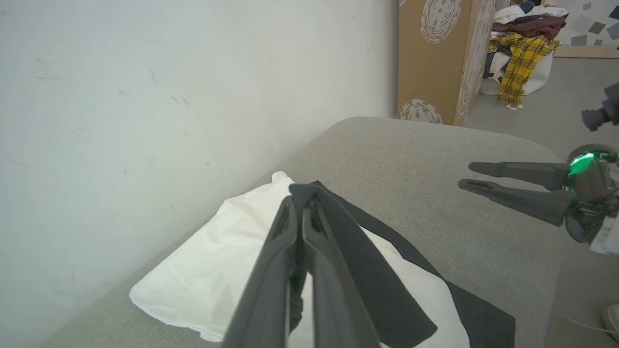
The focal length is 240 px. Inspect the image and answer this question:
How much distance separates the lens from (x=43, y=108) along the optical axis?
36.3 centimetres

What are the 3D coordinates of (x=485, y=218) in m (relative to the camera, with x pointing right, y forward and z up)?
(0.253, 0.330, -0.073)

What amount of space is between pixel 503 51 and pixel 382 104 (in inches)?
26.46

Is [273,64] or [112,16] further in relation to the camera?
[273,64]

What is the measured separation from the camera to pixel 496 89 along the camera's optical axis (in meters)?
1.231

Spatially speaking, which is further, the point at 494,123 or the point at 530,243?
the point at 494,123

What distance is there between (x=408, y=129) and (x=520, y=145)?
20.6 cm

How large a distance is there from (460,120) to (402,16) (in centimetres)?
52.7

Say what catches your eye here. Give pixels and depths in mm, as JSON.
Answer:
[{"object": "cardboard box", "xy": [435, 58], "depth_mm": 876}, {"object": "white cloth", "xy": [213, 270], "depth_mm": 329}]

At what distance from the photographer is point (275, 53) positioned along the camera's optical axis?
0.630 metres

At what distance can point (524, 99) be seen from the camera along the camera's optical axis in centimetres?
120.8

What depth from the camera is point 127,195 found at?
0.485 m

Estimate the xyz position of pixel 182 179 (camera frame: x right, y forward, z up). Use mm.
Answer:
(-291, 555, -27)

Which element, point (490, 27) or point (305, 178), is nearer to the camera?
point (305, 178)

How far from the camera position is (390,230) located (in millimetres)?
329

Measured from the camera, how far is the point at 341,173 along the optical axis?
455 millimetres

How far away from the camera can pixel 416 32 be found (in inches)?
33.73

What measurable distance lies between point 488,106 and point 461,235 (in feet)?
4.227
